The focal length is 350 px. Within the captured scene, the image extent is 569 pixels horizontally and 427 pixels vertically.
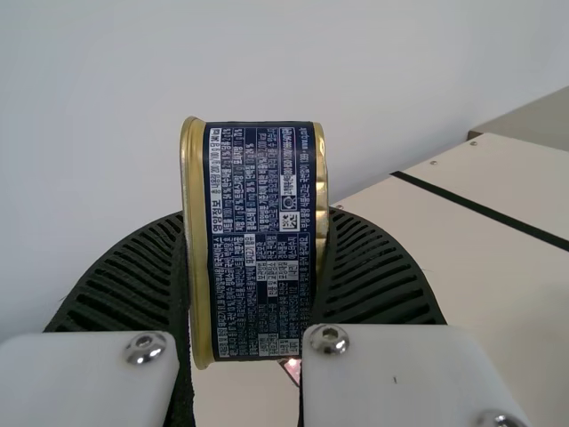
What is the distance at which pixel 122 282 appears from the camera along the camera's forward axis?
0.09m

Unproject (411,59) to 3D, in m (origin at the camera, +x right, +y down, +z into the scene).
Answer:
(0.240, -0.282, 0.654)

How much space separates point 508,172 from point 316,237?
70.8 cm

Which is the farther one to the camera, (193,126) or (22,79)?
(22,79)

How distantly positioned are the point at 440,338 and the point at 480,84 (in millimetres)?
898

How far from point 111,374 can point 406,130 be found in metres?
0.75

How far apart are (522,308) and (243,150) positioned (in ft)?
1.48

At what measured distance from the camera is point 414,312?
0.08 metres

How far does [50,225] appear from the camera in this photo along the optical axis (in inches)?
17.49

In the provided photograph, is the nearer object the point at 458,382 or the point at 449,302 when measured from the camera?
the point at 458,382

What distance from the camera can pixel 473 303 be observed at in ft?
1.40

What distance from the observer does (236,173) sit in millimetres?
107

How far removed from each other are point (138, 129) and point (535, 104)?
1.03m

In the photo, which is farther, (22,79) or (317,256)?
(22,79)

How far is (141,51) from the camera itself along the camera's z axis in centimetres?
42.0

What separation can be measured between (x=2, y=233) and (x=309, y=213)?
1.544 ft

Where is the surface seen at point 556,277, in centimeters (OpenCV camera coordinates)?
(35.6, 9.1, 44.9)

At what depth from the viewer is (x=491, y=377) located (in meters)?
0.06

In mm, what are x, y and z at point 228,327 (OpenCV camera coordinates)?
(-19, 39, 114)

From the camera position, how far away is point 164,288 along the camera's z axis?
0.295 ft

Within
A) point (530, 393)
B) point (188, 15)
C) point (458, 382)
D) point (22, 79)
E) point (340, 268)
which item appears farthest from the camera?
point (188, 15)

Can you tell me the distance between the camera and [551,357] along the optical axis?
1.192 ft

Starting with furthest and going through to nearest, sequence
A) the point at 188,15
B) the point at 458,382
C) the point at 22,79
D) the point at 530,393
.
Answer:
the point at 188,15 → the point at 22,79 → the point at 530,393 → the point at 458,382
